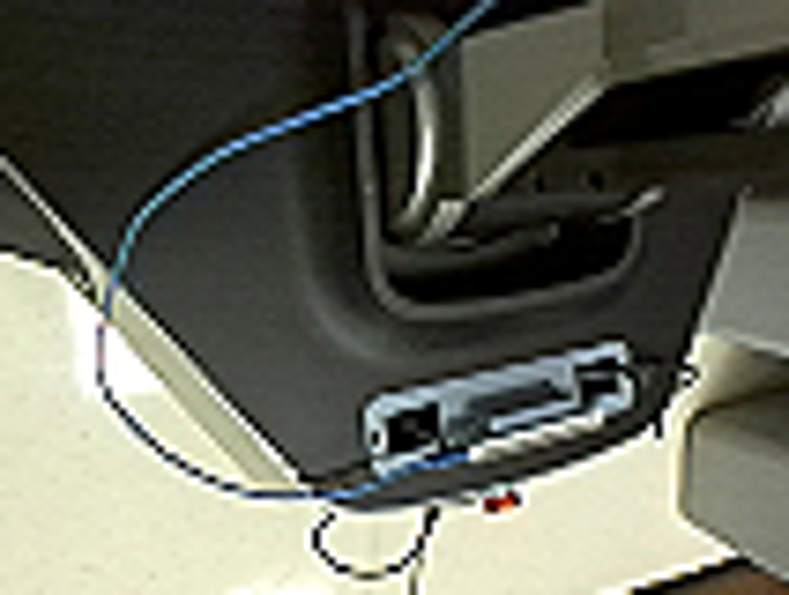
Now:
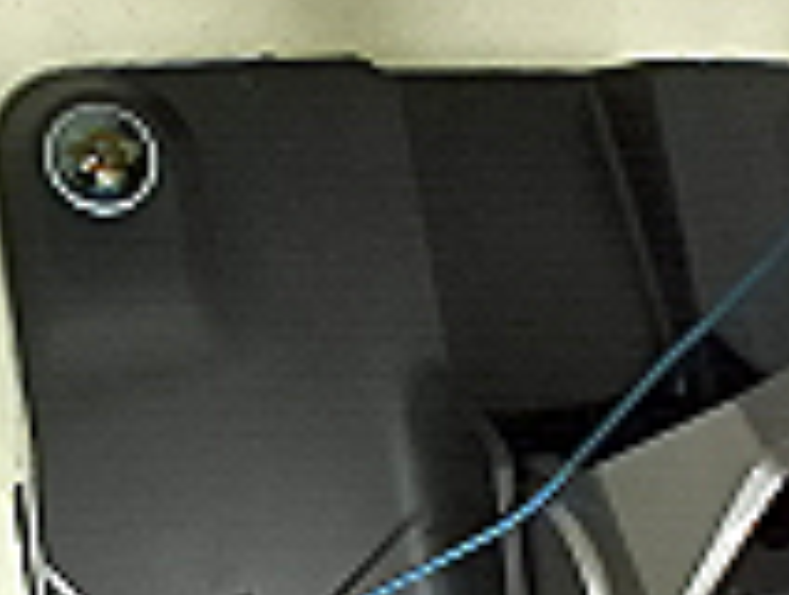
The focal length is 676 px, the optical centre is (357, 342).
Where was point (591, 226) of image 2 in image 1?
out of view
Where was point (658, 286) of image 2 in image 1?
out of view
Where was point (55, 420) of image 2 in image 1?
out of view
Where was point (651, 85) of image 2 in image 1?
out of view
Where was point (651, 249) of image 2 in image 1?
out of view
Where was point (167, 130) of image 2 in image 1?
out of view
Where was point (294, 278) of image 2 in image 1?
out of view
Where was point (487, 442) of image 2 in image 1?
[342, 0]
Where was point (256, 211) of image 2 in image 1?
out of view
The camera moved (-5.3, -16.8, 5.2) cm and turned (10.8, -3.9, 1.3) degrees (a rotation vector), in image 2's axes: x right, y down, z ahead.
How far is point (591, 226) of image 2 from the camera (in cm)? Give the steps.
In image 1: out of view, so can't triangulate
Estimated depth ≈ 47.8 cm
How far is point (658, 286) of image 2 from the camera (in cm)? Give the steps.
In image 1: out of view, so can't triangulate
Estimated depth ≈ 47.5 cm
